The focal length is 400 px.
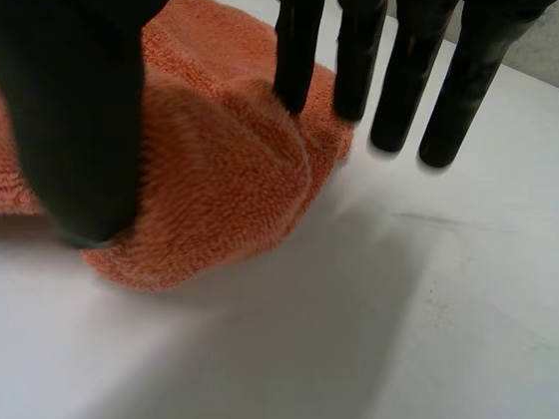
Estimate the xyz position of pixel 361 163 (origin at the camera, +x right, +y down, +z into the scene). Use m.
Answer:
(0.051, -0.029, 0.244)

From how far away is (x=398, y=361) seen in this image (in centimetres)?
14.4

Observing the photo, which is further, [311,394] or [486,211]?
[486,211]

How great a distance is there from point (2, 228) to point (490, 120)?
0.38m

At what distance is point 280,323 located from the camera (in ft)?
0.48

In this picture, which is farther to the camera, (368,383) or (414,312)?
(414,312)

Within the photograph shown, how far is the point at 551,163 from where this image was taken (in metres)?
0.32

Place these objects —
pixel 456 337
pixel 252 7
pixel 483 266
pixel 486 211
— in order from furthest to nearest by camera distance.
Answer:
pixel 252 7 > pixel 486 211 > pixel 483 266 > pixel 456 337

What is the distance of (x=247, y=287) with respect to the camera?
0.15 meters

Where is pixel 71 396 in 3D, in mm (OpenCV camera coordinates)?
(-60, 54, 114)

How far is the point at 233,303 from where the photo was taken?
148 mm

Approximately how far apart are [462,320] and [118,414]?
13.6 cm

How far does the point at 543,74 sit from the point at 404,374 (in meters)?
0.61

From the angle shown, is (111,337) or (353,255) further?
(353,255)

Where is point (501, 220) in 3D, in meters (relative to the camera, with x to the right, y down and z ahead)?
(0.134, 0.007, 0.232)

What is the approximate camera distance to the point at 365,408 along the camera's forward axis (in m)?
0.13

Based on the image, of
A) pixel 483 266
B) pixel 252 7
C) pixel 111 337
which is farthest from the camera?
pixel 252 7

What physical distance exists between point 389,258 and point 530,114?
0.34 meters

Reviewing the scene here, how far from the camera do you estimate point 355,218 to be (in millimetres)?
202

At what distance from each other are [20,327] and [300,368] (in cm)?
9.2

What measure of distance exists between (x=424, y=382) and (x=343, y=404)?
0.03m

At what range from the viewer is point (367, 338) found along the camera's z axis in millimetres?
149

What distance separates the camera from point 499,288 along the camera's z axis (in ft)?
0.61
